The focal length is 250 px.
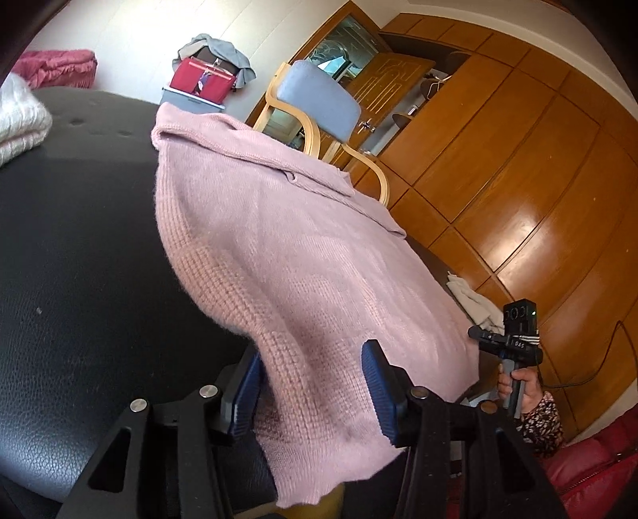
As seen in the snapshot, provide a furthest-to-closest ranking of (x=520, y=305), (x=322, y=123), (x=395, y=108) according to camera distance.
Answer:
(x=395, y=108) → (x=322, y=123) → (x=520, y=305)

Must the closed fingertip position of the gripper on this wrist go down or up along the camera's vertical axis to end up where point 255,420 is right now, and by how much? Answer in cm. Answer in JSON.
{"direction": "down", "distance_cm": 2.8}

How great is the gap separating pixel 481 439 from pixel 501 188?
1499mm

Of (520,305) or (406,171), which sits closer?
(520,305)

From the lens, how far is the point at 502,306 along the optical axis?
992 millimetres

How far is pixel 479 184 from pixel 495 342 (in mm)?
1226

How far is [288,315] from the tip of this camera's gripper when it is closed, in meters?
0.028

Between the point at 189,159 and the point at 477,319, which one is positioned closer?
the point at 189,159

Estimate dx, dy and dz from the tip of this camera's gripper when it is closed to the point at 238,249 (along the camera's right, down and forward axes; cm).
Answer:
(-5.2, -5.5, 3.1)

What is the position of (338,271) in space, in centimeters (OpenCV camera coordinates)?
(2.1, -0.7, 22.5)

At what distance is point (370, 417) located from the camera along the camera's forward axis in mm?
123

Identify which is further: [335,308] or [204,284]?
[335,308]

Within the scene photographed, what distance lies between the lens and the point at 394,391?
77 mm

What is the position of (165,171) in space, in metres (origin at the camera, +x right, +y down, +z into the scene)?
(-0.123, -0.088, 0.161)

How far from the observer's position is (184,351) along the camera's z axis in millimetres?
99

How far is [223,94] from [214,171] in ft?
6.506

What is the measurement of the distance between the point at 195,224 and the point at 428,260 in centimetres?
70.8

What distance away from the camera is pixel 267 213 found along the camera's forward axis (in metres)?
0.227

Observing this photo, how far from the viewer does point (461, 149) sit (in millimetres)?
1193

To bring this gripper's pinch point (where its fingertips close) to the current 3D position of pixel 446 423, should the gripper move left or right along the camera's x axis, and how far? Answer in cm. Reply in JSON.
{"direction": "right", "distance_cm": 4.0}

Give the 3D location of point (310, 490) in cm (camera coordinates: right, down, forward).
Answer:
(-0.2, 9.8, 8.3)

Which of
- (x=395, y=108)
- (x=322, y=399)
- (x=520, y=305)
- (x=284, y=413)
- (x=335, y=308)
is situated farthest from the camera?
(x=395, y=108)

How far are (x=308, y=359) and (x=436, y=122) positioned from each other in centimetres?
184.3

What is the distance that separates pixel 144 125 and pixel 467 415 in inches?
15.69

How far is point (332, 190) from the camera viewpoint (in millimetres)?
396

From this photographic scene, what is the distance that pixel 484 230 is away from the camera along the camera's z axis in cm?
109.8

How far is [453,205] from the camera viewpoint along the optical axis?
1.238 meters
